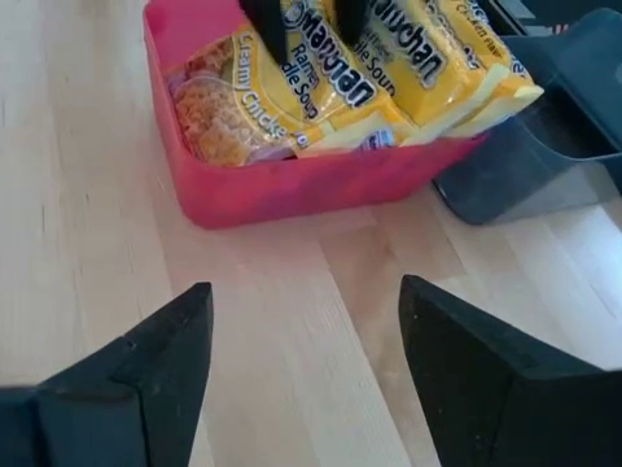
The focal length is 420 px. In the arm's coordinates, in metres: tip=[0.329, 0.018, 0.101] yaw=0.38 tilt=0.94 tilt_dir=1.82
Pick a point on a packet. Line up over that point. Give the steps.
Packet: at (263, 110)
Going straight down, the gripper lands at: (238, 397)
Offset right in the picture ≈ 0.001 m
Offset up in the picture ≈ 0.133 m
Picture right, in the arm's axes = (cos(yaw), sin(yaw)) = (cos(0.38), sin(0.38)) = (0.929, 0.371)
Picture up, in the arm's axes = (-sin(yaw), cos(yaw)) = (-0.371, 0.929)
Move = offset right · picture right + offset up · picture up = 0.001 · (0.929, 0.371) + 0.133 · (-0.371, 0.929) = (-0.048, 0.124) m
New position = tip + move = (0.329, 0.018) + (-0.048, 0.124) = (0.281, 0.142) m
Distance to move = √((-0.048)² + 0.124²) = 0.133 m
Lined up before the move (within 0.02 m)? 0.133 ≥ 0.02, so no
